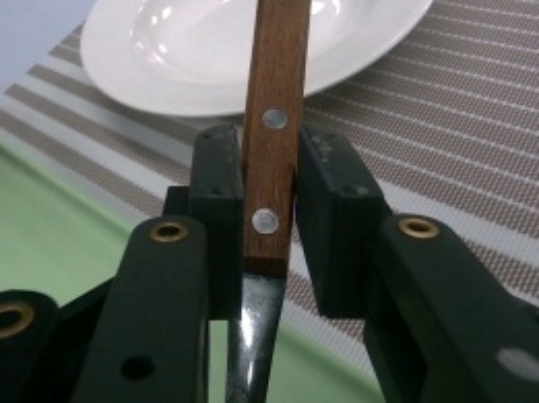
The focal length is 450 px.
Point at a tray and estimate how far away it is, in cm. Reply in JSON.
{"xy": [11, 232], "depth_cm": 23.8}
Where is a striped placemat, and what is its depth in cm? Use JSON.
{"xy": [504, 120], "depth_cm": 20.3}
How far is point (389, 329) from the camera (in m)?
0.075
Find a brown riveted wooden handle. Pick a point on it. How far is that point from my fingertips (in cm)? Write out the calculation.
Where the fingertips would meet: at (270, 199), depth ≈ 11.2 cm
Brown riveted wooden handle: at (275, 81), depth ≈ 10.4 cm
Ahead = object depth − fingertip depth = 10.4 − 11.2 = -0.8 cm
Right of the fingertips ≈ 0.1 cm
Down from the fingertips ≈ -2.8 cm
Straight-line distance = √(ahead² + right² + down²) = √((-0.8)² + 0.1² + (-2.8)²) = 2.9 cm
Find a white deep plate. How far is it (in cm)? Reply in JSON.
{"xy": [166, 38], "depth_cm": 29.6}
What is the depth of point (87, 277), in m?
0.207
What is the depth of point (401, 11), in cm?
21.3
